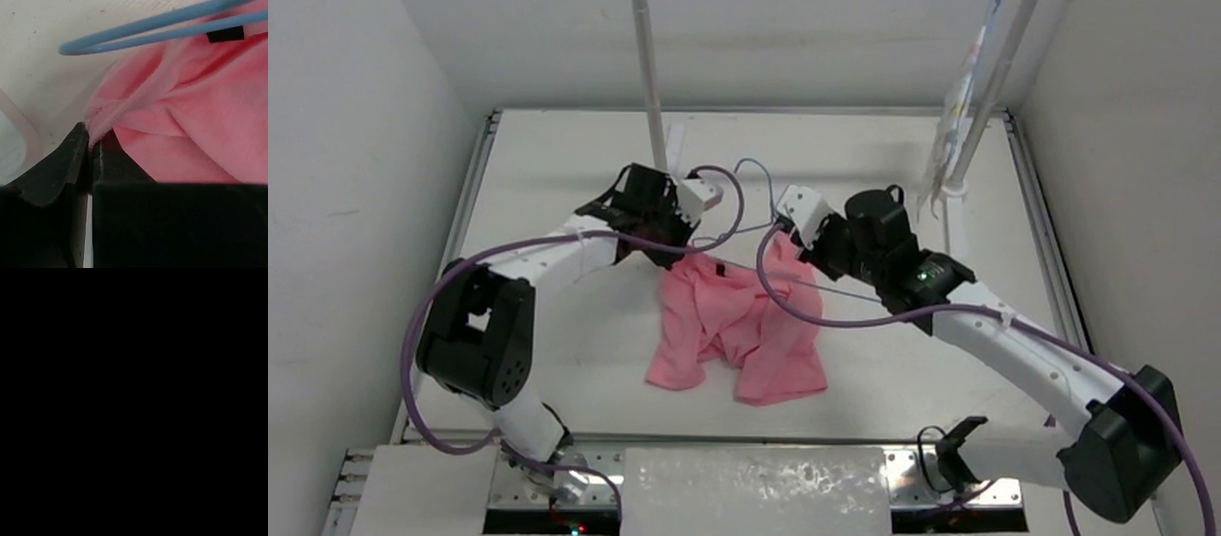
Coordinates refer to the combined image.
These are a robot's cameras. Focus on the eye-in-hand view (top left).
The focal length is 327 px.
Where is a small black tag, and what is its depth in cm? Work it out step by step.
Pixel: (225, 36)
Endpoints: (208, 39), (243, 32)
Apparent size = √((243 - 208)² + (39 - 32)²) = 36 px
True size ≈ 1.8 cm
Distance from the camera = focal length × true size / apparent size = 327 × 1.8 / 36 = 16.4 cm
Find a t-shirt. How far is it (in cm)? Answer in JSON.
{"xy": [235, 131], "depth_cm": 17.0}
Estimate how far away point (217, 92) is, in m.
0.173
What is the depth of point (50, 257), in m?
0.059
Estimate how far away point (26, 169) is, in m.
0.202
